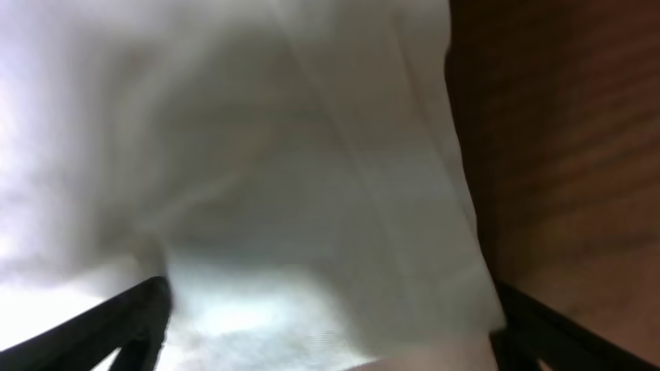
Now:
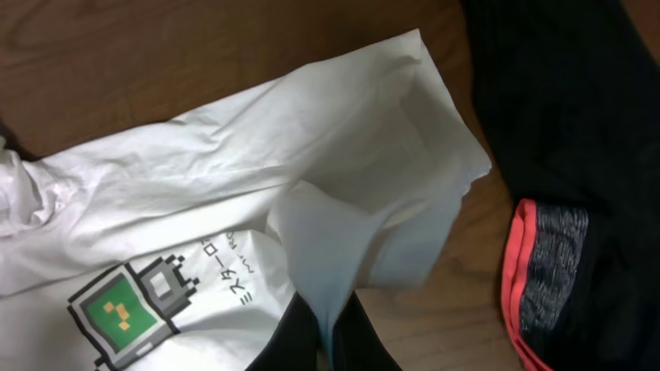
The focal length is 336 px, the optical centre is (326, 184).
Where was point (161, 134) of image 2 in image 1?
out of view
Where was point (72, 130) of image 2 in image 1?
out of view
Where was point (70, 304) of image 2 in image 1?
out of view
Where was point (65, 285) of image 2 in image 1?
out of view
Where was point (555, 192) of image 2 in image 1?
out of view
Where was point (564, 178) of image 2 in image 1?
out of view
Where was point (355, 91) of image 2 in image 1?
out of view
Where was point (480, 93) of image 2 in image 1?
out of view
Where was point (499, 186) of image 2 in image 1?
out of view
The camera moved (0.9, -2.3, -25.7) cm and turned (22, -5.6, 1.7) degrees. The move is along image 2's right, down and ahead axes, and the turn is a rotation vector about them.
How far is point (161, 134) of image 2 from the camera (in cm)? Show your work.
Match in image 1: out of view, so can't triangulate
Depth by eye ≈ 35.5 cm
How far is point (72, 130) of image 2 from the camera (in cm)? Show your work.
Match in image 1: out of view, so can't triangulate
Depth by eye ≈ 38.8 cm
